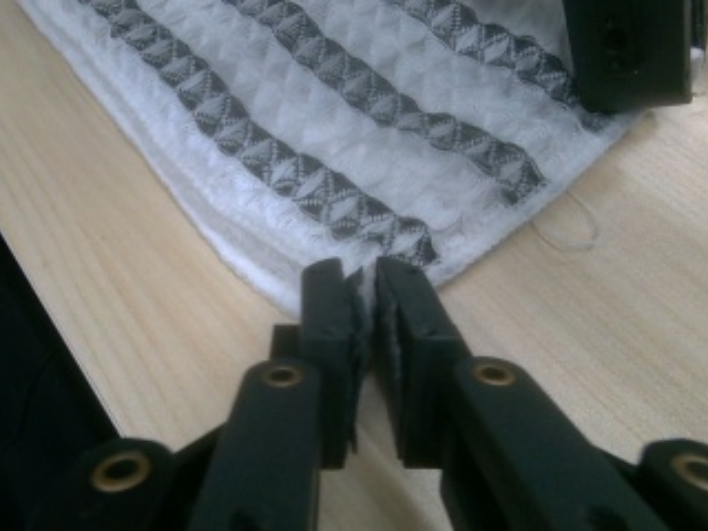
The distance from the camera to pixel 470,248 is 10.8 cm.
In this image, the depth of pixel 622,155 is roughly 13.8 cm.
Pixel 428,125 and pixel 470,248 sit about 3.5 cm from each other.
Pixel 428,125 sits 12.2 cm from the camera.
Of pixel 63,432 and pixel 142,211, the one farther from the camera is pixel 63,432.
